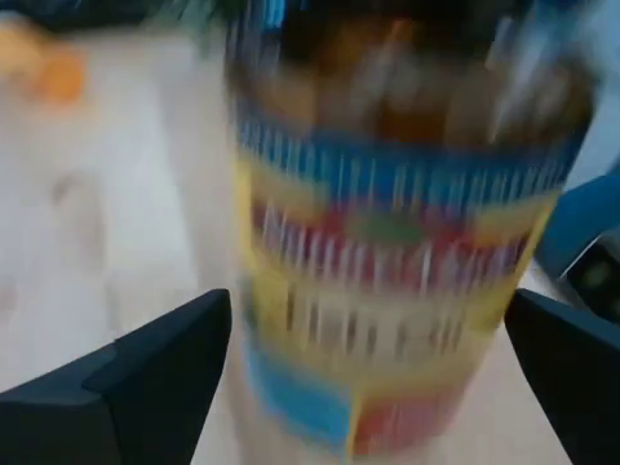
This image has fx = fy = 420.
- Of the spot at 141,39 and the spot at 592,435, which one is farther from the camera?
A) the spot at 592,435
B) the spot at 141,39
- B
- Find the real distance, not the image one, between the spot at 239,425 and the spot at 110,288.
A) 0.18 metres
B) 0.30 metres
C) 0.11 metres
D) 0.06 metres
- C
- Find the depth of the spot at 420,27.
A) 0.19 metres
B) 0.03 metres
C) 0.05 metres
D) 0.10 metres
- C
